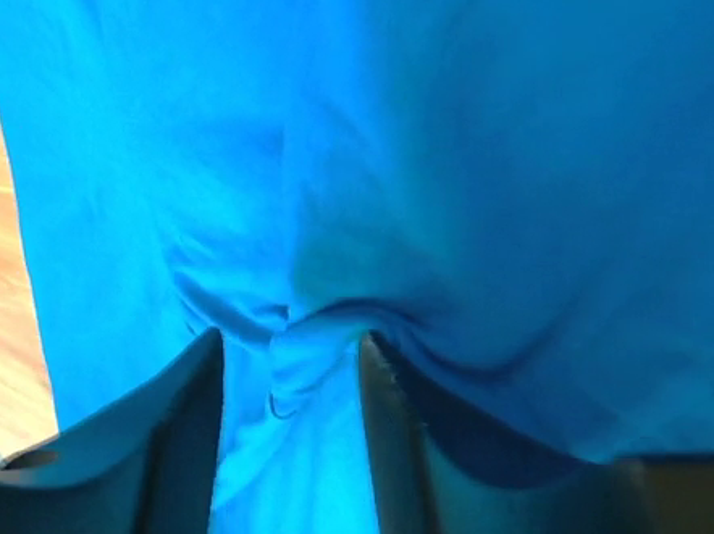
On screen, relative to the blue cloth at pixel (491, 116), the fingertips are lower.
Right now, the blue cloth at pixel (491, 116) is 71 millimetres from the gripper tips.
